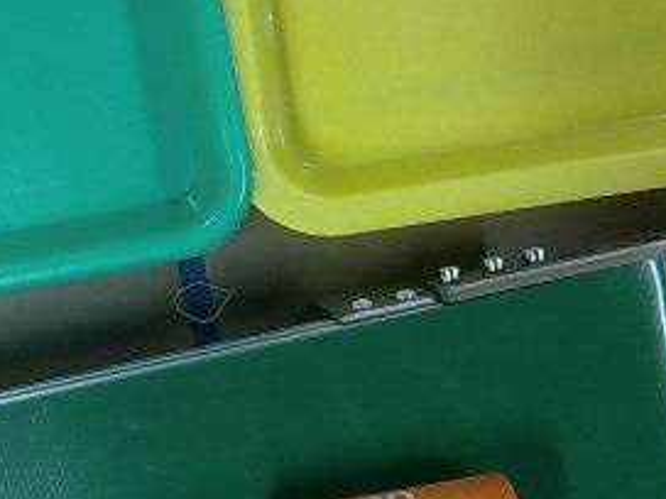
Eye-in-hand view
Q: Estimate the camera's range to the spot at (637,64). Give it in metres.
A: 0.45m.
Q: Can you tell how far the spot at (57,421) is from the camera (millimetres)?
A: 363mm.
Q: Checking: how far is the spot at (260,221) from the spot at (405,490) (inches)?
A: 5in.
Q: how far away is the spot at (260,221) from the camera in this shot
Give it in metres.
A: 0.44m.
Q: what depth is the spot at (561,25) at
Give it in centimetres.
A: 44cm.
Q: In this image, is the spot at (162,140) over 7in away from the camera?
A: Yes.
